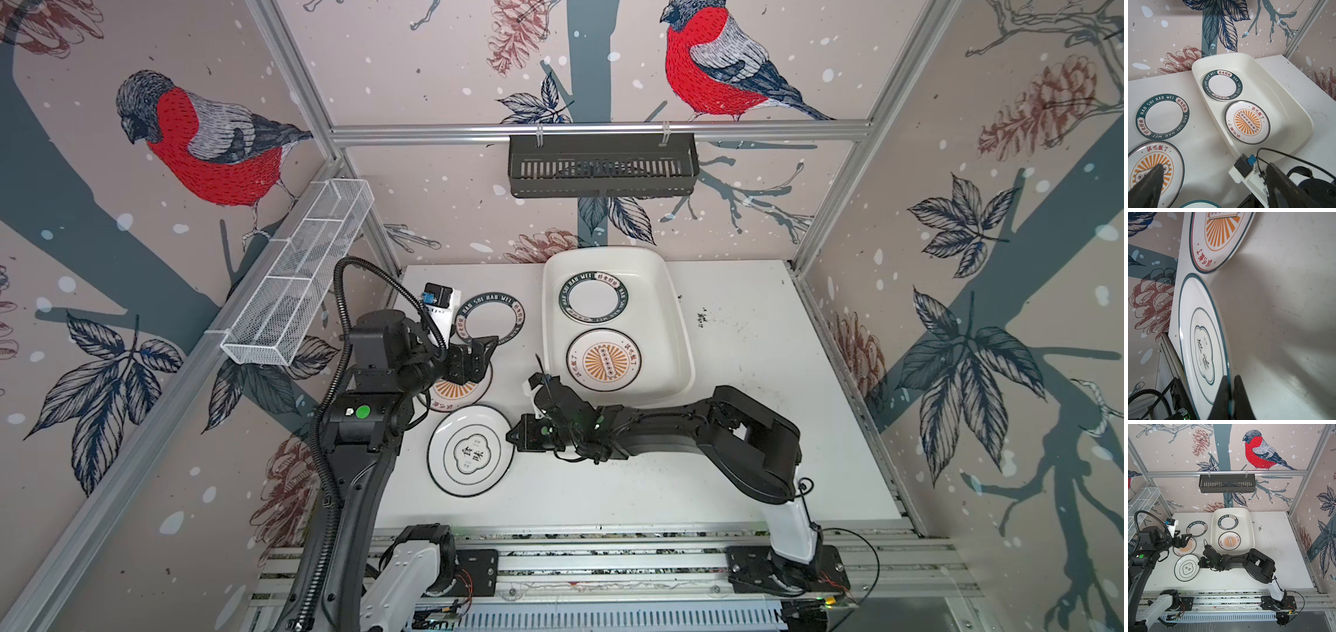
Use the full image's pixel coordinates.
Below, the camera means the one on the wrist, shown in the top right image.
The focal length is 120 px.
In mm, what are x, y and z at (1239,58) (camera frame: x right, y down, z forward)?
(32, -222, 612)

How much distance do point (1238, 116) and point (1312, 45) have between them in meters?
0.676

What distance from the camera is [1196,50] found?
0.547 metres

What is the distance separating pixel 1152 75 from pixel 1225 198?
1.785 feet

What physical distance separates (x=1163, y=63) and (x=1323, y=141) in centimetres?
74.7

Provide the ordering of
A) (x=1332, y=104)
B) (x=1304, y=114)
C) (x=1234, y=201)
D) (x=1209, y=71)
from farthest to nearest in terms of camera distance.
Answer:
(x=1332, y=104), (x=1209, y=71), (x=1304, y=114), (x=1234, y=201)

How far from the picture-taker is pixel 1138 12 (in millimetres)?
338

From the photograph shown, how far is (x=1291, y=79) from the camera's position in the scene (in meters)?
0.746

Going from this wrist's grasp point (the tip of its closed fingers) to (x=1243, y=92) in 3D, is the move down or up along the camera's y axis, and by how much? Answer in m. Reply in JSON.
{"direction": "up", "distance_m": 0.101}

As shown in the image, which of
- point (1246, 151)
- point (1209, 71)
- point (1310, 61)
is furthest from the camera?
point (1310, 61)

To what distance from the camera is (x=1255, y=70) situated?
0.605m

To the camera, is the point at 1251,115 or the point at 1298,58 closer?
the point at 1251,115

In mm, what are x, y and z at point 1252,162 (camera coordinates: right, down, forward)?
(39, 113, 254)

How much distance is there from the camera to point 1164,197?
283 mm

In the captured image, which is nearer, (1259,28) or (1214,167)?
(1214,167)

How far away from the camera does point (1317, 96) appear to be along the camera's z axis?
0.702 metres

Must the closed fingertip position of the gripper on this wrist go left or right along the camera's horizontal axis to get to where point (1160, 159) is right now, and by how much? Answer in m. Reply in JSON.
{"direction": "left", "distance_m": 0.200}

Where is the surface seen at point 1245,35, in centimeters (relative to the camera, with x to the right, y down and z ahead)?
(6.7, -34.6, 63.7)

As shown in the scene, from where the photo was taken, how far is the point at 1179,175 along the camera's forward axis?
0.320 meters

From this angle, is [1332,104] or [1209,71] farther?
[1332,104]

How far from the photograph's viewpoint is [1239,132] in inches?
17.53

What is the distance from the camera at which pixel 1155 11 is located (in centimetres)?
36.2

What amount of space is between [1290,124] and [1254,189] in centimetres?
33.9

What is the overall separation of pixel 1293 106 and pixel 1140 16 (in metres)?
0.630

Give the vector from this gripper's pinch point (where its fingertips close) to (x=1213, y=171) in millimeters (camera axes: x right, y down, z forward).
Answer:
(-42, 142, 264)

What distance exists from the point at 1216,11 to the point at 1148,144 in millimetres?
536

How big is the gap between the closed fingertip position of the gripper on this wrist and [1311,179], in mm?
159
